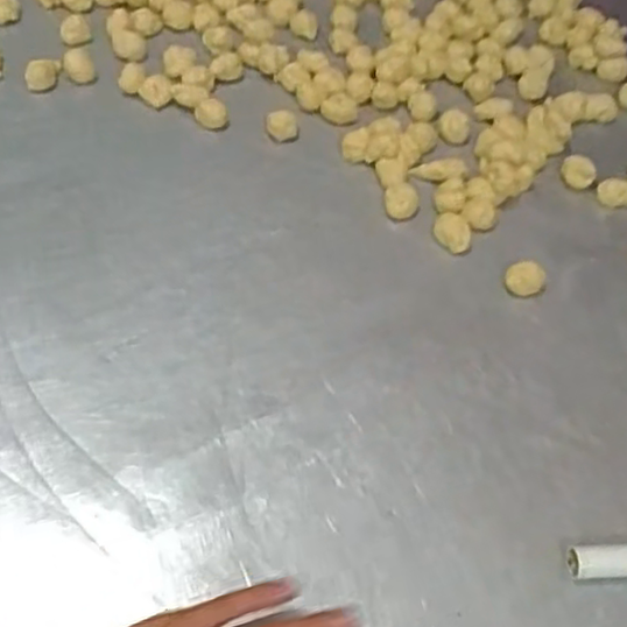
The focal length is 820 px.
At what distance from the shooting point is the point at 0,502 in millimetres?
562

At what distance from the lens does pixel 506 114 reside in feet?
2.730

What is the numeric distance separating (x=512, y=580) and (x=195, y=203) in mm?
418

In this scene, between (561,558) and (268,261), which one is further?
(268,261)

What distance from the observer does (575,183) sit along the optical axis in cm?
78.4

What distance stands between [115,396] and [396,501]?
0.224 meters

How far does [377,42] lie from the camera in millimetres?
881

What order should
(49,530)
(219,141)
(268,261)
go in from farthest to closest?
(219,141) > (268,261) > (49,530)

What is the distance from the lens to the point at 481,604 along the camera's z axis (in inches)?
21.90

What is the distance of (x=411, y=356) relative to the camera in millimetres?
662

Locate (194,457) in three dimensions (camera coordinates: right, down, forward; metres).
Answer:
(-0.088, 0.106, 0.598)

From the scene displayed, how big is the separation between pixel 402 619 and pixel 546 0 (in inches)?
28.47

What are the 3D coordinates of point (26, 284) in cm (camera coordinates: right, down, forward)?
(-23.4, -2.3, 66.7)

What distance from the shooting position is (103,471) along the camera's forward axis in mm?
584

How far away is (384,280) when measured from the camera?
70.7cm

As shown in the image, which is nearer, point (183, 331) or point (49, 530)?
point (49, 530)

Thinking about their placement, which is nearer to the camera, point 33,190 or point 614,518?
point 614,518

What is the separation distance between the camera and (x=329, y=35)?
0.890 metres

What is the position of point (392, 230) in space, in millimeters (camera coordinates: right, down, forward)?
(71, -75, 744)

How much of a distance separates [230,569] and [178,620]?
0.221 ft

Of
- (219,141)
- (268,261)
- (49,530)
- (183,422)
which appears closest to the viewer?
(49,530)

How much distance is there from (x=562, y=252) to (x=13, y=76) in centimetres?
55.8

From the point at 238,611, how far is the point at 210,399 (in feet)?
0.588
